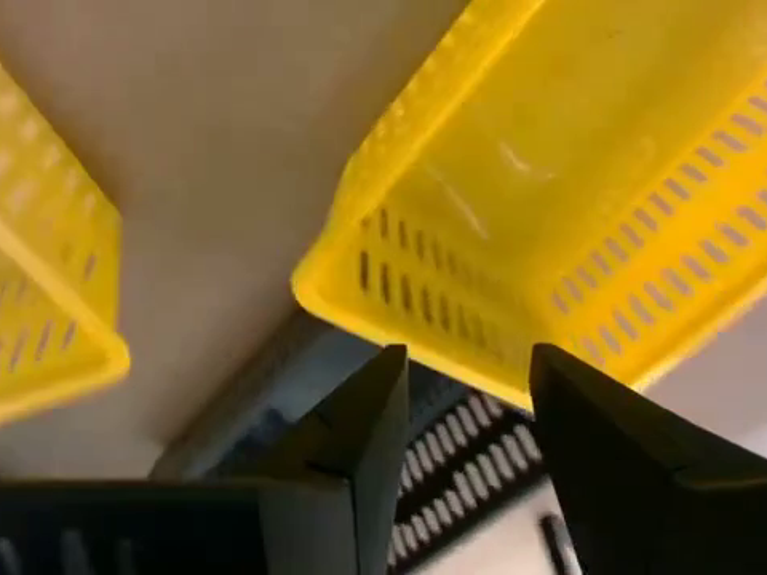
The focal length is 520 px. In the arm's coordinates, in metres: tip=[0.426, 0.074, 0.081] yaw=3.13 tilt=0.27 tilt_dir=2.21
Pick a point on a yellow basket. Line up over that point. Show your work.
Yellow basket: pixel (612, 176)
Spot straight below the gripper: (434, 231)
Offset right in the image ~ 0.065 m
Offset up in the image ~ 0.011 m
Image right, in the arm's axes = (cos(yaw), sin(yaw)) = (cos(3.13), sin(3.13)) = (-1.000, 0.012)
Image up, in the arm's axes = (-sin(yaw), cos(yaw)) = (-0.012, -1.000)
Move = offset right * image right + offset up * image up = 0.065 * (-1.000, 0.012) + 0.011 * (-0.012, -1.000) = (-0.065, -0.010) m
Target = tip + move = (0.426, 0.074) + (-0.065, -0.010) = (0.361, 0.064) m
Length of the move = sqrt((-0.065)**2 + (-0.010)**2) = 0.066 m
Lined up before the move (within 0.02 m)? 0.066 >= 0.02, so no
